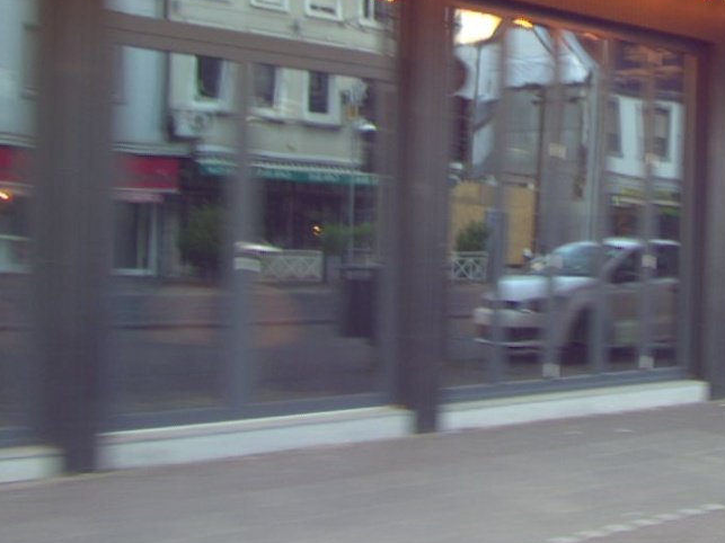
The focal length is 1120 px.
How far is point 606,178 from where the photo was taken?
10.7 m

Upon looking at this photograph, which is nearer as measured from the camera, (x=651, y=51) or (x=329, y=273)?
(x=329, y=273)

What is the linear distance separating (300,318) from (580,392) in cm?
231

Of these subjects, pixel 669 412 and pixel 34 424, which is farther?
pixel 669 412

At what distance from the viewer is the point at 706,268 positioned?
31.3 ft

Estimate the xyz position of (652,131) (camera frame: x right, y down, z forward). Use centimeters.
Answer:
(245, -113, 922)

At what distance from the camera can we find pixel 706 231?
954 cm

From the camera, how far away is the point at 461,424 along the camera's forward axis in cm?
794

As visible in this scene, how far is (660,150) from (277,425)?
4549 mm

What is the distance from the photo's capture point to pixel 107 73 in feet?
20.7

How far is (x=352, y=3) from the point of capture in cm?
781

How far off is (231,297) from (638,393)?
3746mm

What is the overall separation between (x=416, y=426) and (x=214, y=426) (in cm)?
152

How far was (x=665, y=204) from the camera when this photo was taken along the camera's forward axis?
968 centimetres

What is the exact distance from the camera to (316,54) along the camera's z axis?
23.8 feet

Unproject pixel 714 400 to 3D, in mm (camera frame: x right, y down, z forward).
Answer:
(2988, 1057, 9281)

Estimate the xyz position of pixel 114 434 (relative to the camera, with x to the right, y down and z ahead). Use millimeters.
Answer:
(-1383, 883, 6505)

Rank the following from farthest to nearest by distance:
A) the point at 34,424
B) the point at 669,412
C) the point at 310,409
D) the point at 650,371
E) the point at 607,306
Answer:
the point at 607,306 > the point at 650,371 > the point at 669,412 > the point at 310,409 > the point at 34,424

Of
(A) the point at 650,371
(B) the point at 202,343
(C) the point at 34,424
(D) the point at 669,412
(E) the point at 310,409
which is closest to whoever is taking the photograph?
(C) the point at 34,424

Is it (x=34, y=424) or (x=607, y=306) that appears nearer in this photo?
(x=34, y=424)

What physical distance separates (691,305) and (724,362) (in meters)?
0.56

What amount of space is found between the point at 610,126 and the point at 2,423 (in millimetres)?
5107

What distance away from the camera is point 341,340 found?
7863 millimetres
